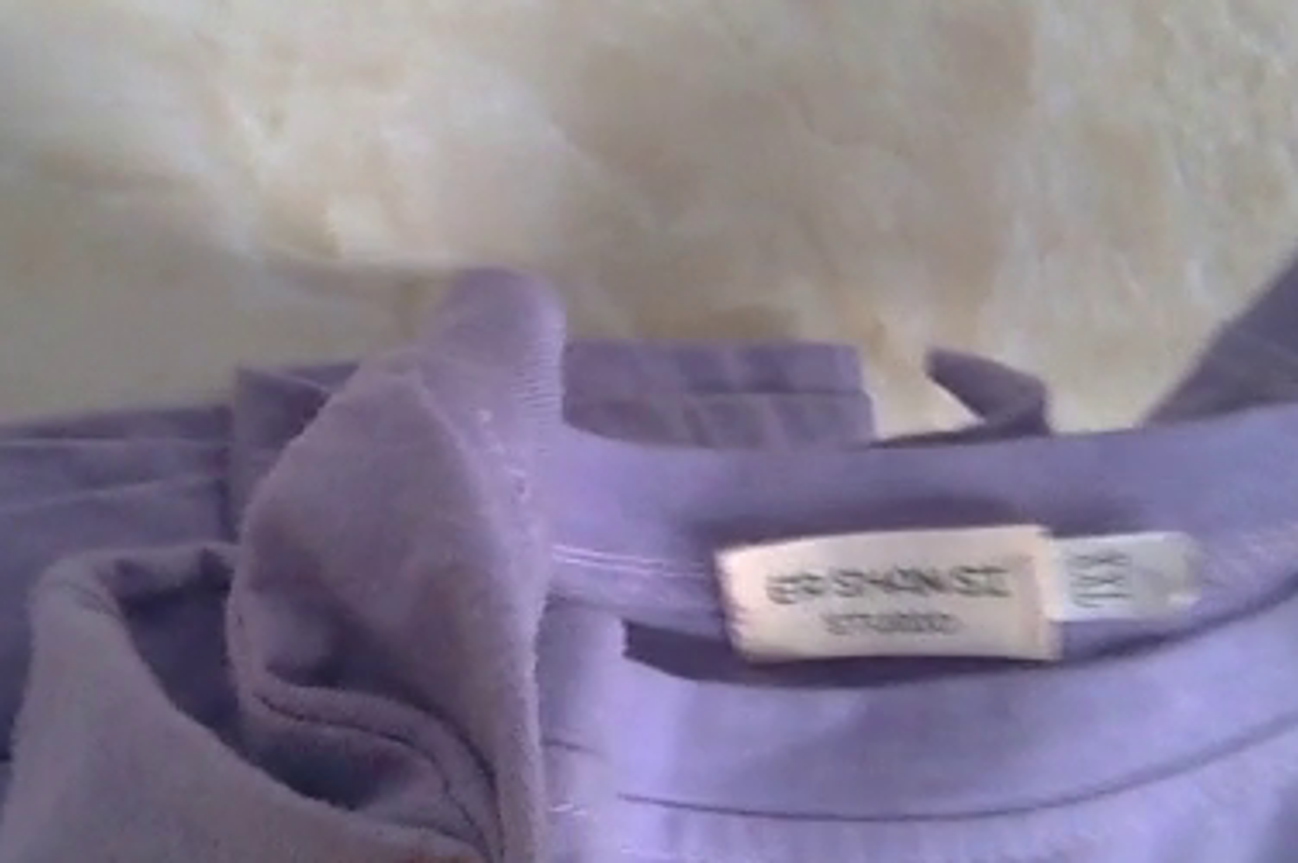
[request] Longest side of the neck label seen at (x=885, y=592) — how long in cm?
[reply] 5.7 centimetres.
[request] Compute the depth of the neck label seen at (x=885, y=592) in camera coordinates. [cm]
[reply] 17.1 centimetres.
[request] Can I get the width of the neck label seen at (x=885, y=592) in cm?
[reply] 1.6 centimetres.
